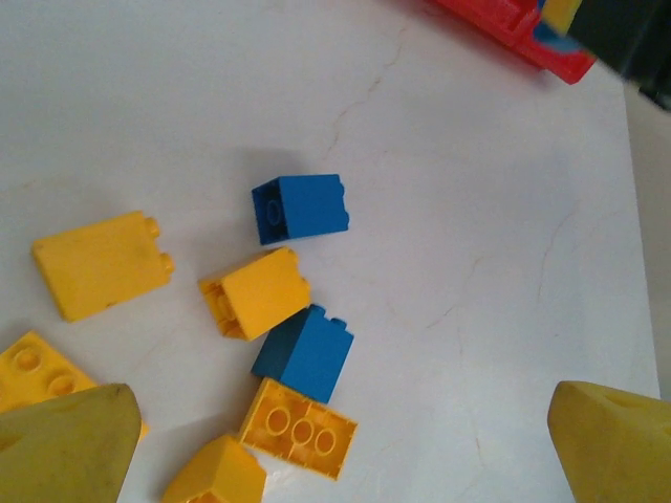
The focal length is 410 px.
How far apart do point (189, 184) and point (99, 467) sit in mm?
149

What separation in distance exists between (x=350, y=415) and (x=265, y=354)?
76mm

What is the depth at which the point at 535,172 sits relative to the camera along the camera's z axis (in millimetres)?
422

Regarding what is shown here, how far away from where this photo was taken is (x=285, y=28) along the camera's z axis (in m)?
0.251

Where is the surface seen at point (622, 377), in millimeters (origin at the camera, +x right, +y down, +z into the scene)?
(355, 158, 506)

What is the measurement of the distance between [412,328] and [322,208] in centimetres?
12.5

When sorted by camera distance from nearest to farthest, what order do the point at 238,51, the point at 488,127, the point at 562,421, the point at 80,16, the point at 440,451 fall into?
the point at 562,421
the point at 80,16
the point at 238,51
the point at 440,451
the point at 488,127

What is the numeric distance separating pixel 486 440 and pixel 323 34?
330 mm

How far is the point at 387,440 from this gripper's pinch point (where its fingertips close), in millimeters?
199

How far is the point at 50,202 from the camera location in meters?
0.171

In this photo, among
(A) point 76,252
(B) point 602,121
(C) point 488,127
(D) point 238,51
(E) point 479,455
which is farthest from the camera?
(B) point 602,121

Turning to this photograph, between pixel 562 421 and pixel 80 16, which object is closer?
pixel 562 421

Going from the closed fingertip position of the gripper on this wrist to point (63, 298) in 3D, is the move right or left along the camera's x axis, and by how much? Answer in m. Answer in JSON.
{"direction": "left", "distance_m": 0.098}

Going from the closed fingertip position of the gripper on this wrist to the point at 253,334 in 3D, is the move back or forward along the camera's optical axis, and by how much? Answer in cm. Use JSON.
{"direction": "forward", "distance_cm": 9.2}

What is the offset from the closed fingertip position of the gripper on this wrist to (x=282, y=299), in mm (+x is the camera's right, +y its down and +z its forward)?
(-27, -12, 103)

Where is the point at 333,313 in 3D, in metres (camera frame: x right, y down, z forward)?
(-0.001, 0.039, 0.253)

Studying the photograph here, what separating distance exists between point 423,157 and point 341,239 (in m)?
0.106

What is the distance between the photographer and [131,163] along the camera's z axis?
0.191 meters

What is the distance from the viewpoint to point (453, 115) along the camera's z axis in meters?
0.346

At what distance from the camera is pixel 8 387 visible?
5.90 inches

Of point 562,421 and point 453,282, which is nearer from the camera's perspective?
point 562,421

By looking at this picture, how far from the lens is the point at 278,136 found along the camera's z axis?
0.790 feet

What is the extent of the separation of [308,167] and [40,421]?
20.0cm

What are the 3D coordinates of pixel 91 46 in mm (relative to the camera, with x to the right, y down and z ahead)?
(-111, -93, 185)

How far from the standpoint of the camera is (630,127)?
665 mm

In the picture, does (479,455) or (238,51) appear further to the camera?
(479,455)

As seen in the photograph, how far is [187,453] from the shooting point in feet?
0.635
